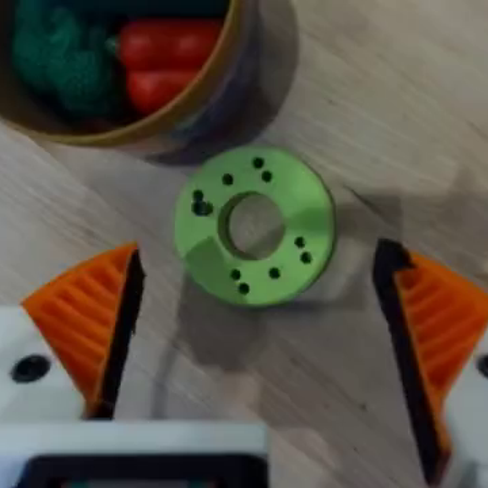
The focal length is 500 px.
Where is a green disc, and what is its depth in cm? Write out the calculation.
Position in the image: (247, 171)
Opposite edges: (175, 226), (334, 226)
Span in pixels = 334 − 175 = 159 px
Actual span ≈ 8.8 cm
Depth = focal length × actual span / span in pixels = 500 × 8.8 / 159 = 27.7 cm
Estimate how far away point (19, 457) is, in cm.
11.1
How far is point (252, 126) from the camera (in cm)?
29.1
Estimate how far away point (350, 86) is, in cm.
28.1
